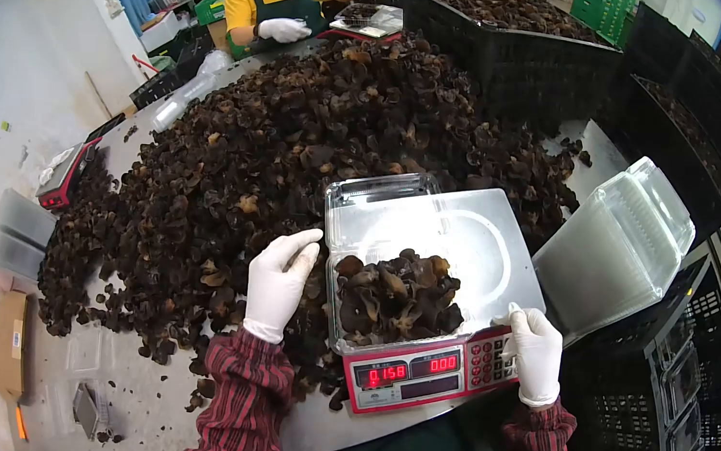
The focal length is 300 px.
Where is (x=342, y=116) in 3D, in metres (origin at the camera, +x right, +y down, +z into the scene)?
(-0.033, -0.206, 0.533)

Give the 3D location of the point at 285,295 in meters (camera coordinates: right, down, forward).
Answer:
(-0.078, 0.072, 0.295)

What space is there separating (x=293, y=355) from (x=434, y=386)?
224 mm

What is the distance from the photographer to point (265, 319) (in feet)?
0.93

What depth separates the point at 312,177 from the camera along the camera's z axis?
0.54 meters

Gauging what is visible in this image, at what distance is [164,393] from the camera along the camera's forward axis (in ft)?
1.35

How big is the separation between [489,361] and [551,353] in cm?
13.0

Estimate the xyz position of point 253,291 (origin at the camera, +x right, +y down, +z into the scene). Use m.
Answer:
(-0.116, 0.069, 0.300)

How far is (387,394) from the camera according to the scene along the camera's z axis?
1.207 feet

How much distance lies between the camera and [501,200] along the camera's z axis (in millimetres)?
454

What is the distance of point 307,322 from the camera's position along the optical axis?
17.74 inches

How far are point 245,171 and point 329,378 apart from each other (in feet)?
1.41

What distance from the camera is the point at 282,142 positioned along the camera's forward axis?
0.56 metres

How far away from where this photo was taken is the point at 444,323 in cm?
34.3

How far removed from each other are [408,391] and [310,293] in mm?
222

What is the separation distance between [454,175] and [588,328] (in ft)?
1.21

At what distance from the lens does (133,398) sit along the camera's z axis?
0.40m

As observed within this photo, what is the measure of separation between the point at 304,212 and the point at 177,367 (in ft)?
1.29
